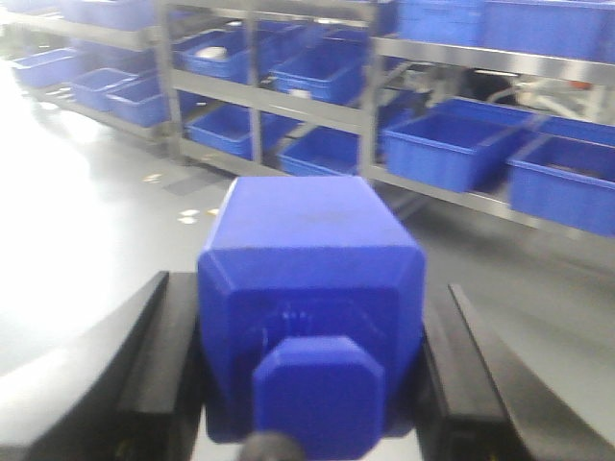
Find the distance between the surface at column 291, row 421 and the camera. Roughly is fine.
0.08 meters.
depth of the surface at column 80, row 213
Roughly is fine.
2.34 meters.
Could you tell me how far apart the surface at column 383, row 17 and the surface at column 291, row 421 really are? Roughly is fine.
1.88 meters.
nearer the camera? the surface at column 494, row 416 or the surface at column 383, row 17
The surface at column 494, row 416.
